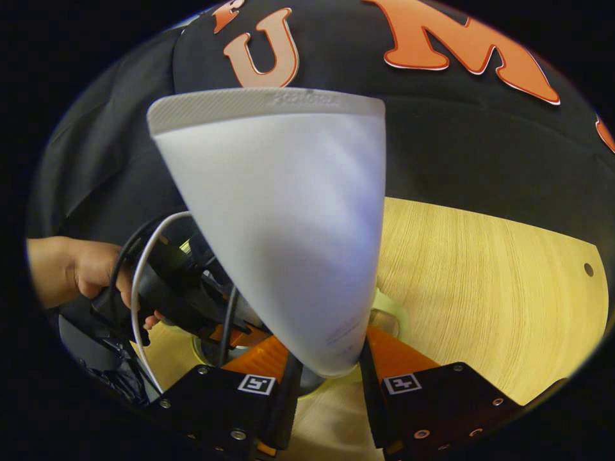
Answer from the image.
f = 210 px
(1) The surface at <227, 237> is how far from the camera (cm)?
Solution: 5.1
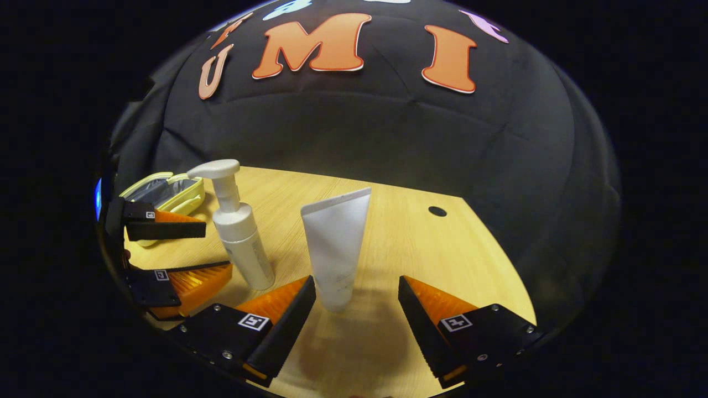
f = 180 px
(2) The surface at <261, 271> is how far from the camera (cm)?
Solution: 16.9
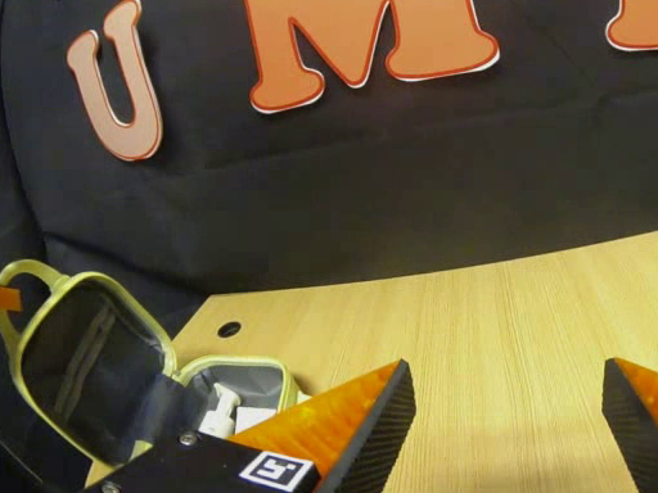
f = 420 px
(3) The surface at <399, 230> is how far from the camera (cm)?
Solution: 67.2
